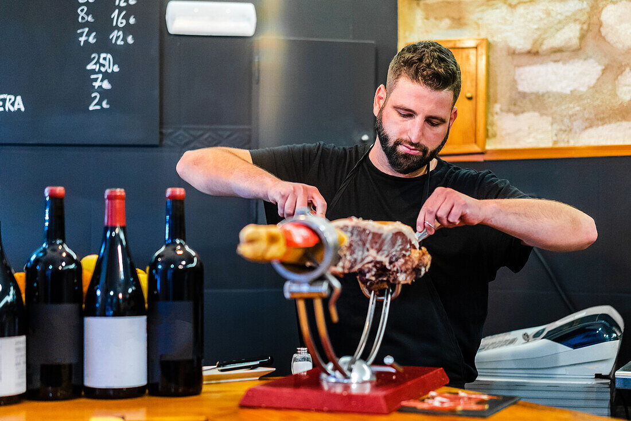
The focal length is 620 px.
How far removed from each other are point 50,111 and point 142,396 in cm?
175

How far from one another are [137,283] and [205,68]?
163 cm

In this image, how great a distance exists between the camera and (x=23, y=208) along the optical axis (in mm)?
2479

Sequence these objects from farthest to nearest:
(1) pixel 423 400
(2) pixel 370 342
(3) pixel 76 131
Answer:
(3) pixel 76 131 > (2) pixel 370 342 > (1) pixel 423 400

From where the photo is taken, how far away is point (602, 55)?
2449 millimetres

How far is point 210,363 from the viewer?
2498mm

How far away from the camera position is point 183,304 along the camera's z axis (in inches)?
40.3

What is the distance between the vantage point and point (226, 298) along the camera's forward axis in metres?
2.55

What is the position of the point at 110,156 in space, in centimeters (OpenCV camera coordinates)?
(-82, -22, 251)

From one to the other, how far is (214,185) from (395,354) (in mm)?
664

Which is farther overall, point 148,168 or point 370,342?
point 148,168

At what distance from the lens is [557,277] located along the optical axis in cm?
248

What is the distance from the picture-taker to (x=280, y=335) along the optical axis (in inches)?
99.4

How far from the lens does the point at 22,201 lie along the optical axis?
97.7 inches

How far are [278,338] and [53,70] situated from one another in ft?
4.56

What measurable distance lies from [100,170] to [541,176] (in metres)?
1.78

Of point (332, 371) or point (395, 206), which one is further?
point (395, 206)

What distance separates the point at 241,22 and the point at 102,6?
55cm

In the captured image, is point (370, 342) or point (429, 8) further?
point (429, 8)

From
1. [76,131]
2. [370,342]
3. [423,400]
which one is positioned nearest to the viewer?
[423,400]

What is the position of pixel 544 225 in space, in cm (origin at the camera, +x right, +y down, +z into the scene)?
(56, 4, 151)

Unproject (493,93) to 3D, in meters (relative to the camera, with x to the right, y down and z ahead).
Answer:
(0.74, -0.48, 2.57)

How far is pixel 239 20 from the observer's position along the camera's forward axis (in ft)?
8.18
